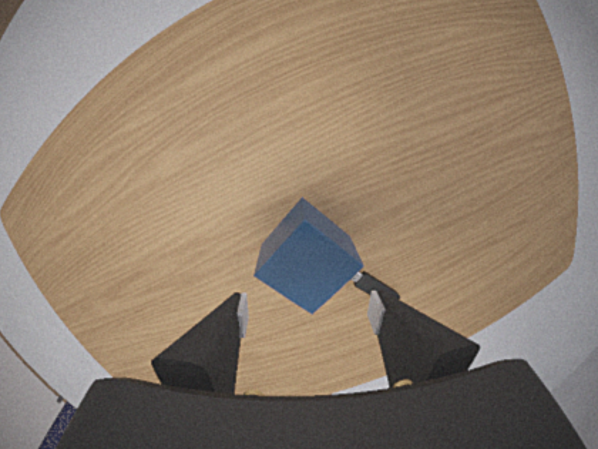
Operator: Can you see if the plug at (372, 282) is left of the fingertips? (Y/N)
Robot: N
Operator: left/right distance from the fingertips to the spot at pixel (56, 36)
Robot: left: 0.211 m
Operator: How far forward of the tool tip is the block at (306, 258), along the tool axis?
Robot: ~0.035 m
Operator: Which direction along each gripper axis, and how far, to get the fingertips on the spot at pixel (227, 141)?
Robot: left: 0.048 m, up: 0.063 m, forward: 0.081 m
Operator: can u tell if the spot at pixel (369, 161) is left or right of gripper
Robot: right
